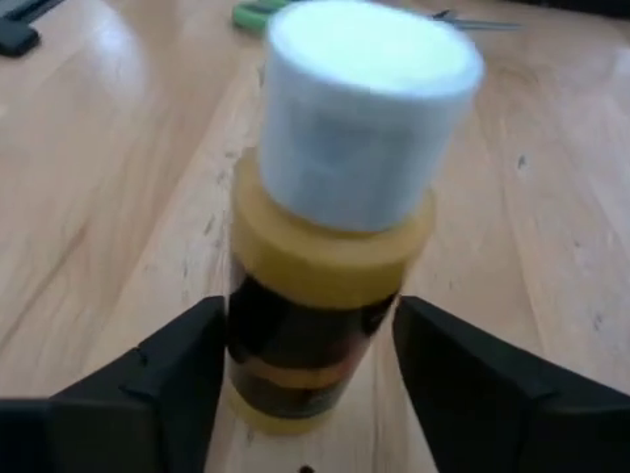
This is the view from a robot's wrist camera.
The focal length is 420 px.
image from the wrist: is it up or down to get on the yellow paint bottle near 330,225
up
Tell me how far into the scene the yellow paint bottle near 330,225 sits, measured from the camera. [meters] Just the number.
0.058
